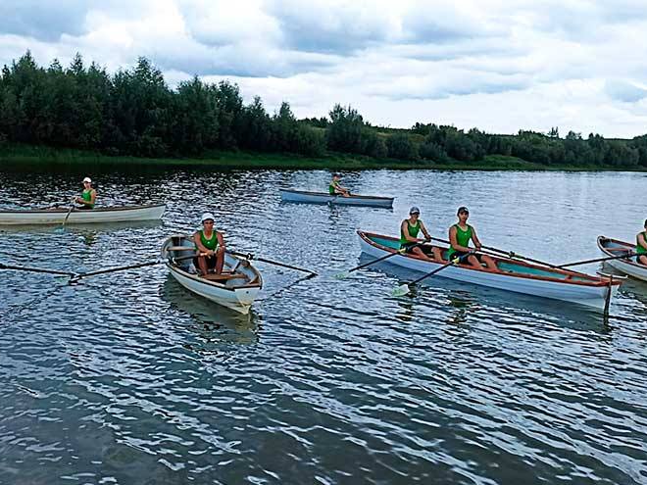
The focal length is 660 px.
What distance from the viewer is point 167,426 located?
10032 millimetres

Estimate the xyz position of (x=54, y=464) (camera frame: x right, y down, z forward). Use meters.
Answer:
(-3.62, 2.99, 8.72)

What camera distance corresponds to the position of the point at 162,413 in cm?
1045

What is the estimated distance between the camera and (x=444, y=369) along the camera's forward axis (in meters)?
13.1

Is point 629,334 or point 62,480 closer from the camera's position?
point 62,480

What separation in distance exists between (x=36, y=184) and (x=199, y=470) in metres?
42.4

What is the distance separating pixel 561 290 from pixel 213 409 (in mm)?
11542

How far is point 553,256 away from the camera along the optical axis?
2793cm

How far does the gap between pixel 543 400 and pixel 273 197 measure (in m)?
36.7

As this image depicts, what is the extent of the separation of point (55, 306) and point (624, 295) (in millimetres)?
16510

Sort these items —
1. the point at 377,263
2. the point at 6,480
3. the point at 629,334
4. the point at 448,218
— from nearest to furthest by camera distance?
the point at 6,480 < the point at 629,334 < the point at 377,263 < the point at 448,218

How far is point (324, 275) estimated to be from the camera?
21.5 m

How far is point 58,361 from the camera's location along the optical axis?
12.4 meters

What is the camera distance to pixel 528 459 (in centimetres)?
965

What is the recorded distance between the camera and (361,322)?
53.0ft

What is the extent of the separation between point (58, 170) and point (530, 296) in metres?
51.2

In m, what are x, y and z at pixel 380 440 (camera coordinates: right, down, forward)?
(0.87, 3.02, 10.02)

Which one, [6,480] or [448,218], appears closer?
[6,480]

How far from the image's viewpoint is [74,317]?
15.2 metres

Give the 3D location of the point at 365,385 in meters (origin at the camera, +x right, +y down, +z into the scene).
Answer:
(0.77, 2.64, 12.11)

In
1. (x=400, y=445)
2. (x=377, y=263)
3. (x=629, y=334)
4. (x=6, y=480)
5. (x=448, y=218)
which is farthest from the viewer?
(x=448, y=218)

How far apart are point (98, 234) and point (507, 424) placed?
2168 cm

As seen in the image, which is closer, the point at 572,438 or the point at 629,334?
the point at 572,438
